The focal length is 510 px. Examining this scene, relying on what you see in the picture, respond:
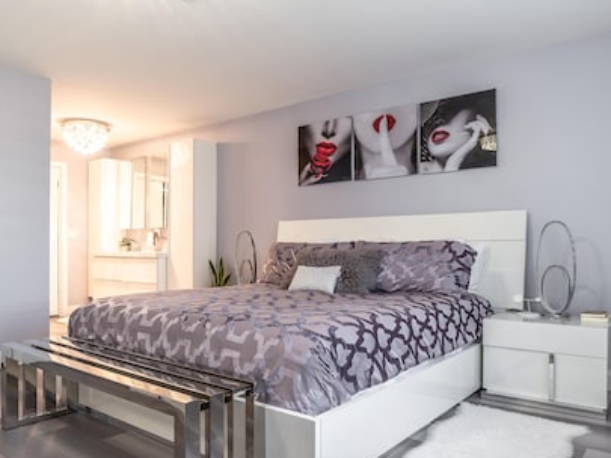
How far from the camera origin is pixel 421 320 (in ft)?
8.88

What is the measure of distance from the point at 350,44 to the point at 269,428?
8.71ft

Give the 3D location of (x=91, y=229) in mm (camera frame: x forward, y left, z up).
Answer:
(7217, 3002, -12)

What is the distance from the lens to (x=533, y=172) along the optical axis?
3.64 metres

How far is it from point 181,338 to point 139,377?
1.21 feet

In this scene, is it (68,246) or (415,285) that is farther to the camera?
(68,246)

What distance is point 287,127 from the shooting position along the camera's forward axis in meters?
5.13

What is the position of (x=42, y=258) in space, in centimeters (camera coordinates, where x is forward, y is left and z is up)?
(439, 224, -25)

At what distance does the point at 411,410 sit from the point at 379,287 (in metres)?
1.19

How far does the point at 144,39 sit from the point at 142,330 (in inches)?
80.0

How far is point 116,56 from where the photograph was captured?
12.5 ft

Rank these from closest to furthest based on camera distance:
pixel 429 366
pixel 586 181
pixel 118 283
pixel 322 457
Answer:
1. pixel 322 457
2. pixel 429 366
3. pixel 586 181
4. pixel 118 283

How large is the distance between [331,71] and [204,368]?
275 cm

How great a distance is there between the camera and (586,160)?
3426mm

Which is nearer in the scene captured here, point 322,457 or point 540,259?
point 322,457

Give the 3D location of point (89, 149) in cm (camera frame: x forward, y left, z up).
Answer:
(552, 231, 85)

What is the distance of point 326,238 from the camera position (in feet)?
15.1

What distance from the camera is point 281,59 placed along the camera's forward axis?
153 inches

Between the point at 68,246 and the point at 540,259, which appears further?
the point at 68,246

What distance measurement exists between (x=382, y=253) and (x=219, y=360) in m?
1.77

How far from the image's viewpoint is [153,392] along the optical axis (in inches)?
74.3

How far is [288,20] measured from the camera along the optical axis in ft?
10.5

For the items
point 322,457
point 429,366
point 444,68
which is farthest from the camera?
point 444,68
